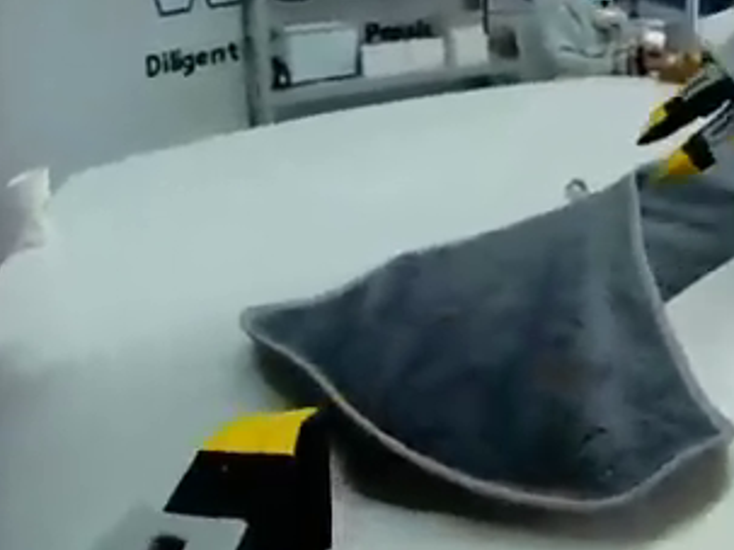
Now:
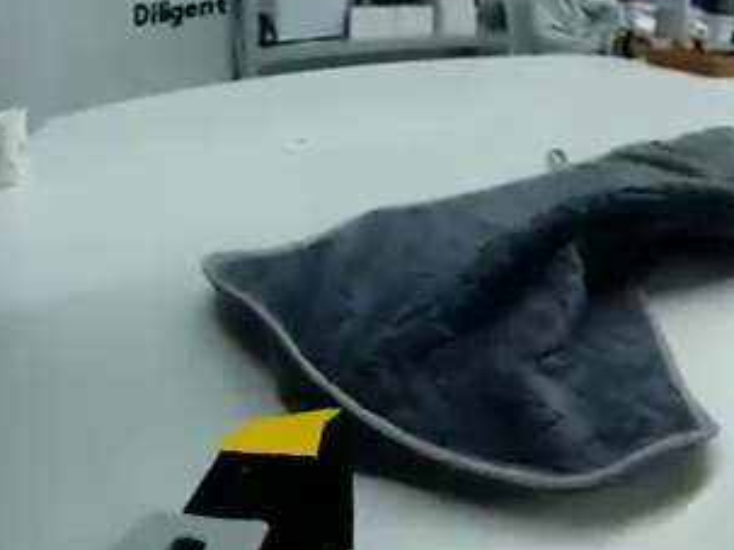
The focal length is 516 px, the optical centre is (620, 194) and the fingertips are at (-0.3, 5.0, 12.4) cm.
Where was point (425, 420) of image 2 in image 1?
[460, 453]
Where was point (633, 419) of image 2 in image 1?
[656, 436]
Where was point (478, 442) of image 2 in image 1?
[511, 470]
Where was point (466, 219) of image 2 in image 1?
[490, 256]
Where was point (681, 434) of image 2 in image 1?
[701, 443]
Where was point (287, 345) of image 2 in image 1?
[328, 391]
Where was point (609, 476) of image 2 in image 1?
[636, 495]
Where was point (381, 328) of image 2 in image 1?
[415, 367]
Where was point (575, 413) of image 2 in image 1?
[600, 435]
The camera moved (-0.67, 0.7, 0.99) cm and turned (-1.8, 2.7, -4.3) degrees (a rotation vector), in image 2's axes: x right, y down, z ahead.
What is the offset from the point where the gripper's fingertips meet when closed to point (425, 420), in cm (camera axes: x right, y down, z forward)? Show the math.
Same point in image 1: (460, 453)
Lens distortion: too large to triangulate
Estimated depth ~ 17.9 cm
Right of the camera ~ -7.7 cm
Down from the camera ~ 8.9 cm
From the fingertips = (right, down, depth) - fingertips = (-7.7, 8.9, 17.9) - (-0.3, 5.0, 12.4) = (-7.4, 3.9, 5.5) cm
If I closed now, would that point be between the fingertips? no
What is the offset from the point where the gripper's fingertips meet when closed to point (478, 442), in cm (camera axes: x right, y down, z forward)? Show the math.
Same point in image 1: (511, 470)
Lens distortion: too large to triangulate
Estimated depth ~ 17.4 cm
Right of the camera ~ -5.4 cm
Down from the camera ~ 9.4 cm
From the fingertips = (right, down, depth) - fingertips = (-5.4, 9.4, 17.4) - (-0.3, 5.0, 12.4) = (-5.1, 4.4, 5.0) cm
If I closed now, would that point be between the fingertips? no
